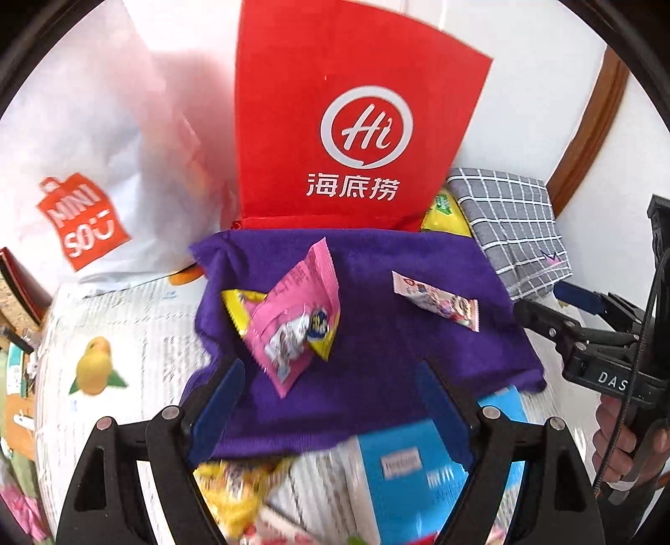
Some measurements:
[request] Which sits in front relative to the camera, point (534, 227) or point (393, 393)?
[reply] Point (393, 393)
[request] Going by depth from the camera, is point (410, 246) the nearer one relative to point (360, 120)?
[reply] No
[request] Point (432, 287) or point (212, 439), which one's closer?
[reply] Point (212, 439)
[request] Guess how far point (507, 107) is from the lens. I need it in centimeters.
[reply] About 26.8 cm
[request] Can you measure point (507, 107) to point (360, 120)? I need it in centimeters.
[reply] About 32.8 cm
